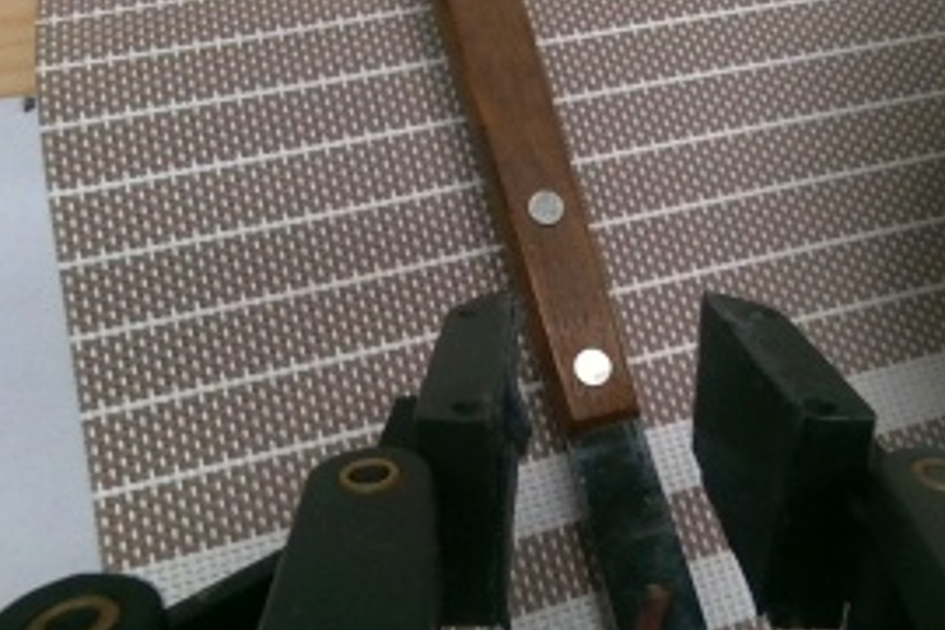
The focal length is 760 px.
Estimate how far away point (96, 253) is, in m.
0.126
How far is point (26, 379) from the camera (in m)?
0.120
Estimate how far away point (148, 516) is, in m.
0.116
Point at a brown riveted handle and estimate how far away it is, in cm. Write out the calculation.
Location: (477, 1)
Endpoints: (489, 183), (570, 159)
Span in the image = √((570 − 489)² + (183 − 159)²) = 84 px
True span ≈ 1.4 cm
Depth = focal length × true span ÷ span in the image = 760 × 1.4 ÷ 84 = 12.7 cm
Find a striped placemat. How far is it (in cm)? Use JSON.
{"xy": [278, 239], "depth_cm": 13.0}
